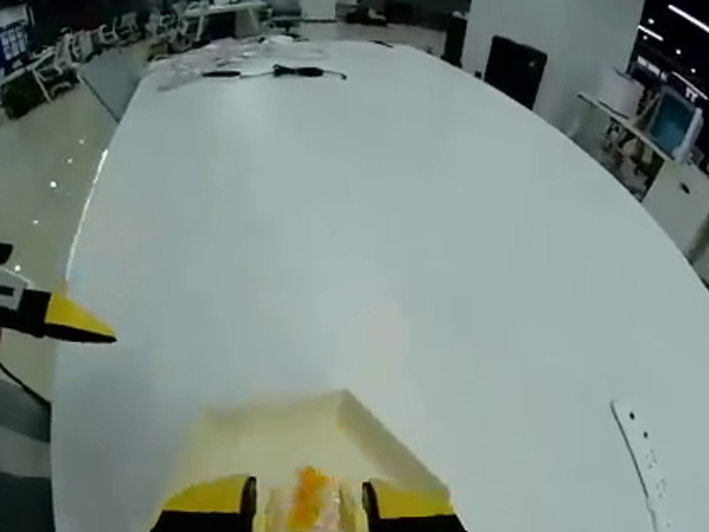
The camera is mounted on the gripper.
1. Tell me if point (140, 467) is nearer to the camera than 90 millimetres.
No
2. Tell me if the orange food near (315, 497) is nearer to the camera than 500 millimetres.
Yes
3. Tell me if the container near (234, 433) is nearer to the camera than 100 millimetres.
No
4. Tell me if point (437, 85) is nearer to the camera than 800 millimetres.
No
